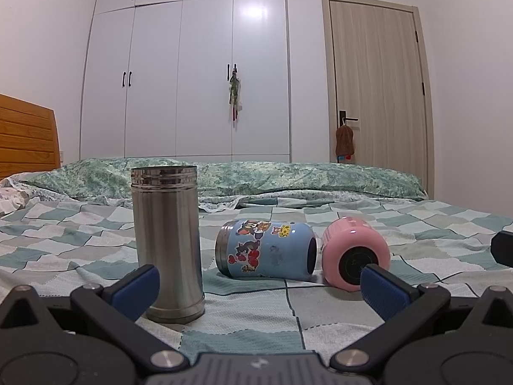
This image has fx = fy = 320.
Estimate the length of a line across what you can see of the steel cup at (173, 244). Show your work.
Physical size ~ 6.2 cm
Endpoints: (136, 247), (200, 243)
Apparent size = sqrt((200 - 136)**2 + (247 - 243)**2) = 64 px
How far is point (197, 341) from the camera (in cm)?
23.0
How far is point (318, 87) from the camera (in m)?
2.379
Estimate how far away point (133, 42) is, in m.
2.325
